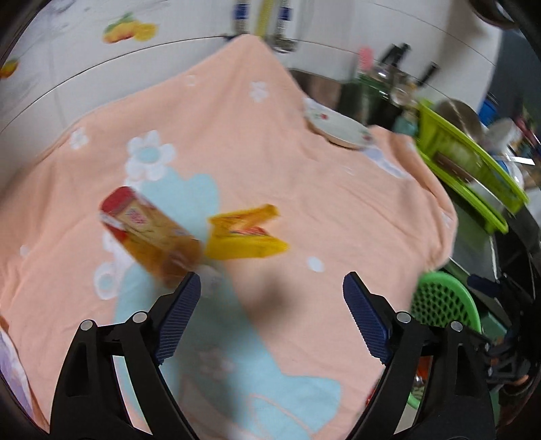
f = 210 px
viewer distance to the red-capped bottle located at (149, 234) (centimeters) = 18.6
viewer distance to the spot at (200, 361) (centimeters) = 16.8
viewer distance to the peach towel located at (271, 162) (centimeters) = 37.4
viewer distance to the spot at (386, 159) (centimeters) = 46.0
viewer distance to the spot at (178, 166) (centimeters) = 34.7
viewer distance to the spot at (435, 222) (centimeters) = 33.2
